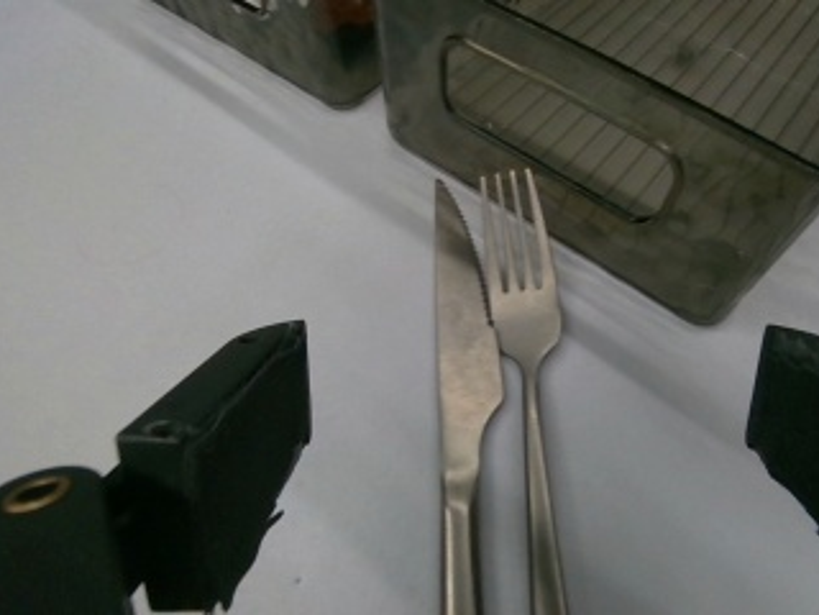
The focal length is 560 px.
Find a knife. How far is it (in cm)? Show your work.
Pixel: (467, 349)
Endpoints: (440, 397), (501, 395)
Span in pixels = √((501 - 440)² + (397 - 395)²) = 61 px
Actual span ≈ 1.9 cm
Distance from the camera = focal length · actual span / span in pixels = 560 · 1.9 / 61 = 17.4 cm
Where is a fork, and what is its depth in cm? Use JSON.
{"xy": [520, 275], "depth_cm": 19.6}
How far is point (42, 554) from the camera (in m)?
0.05
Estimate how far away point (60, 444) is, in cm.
16.7
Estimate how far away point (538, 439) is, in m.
0.17
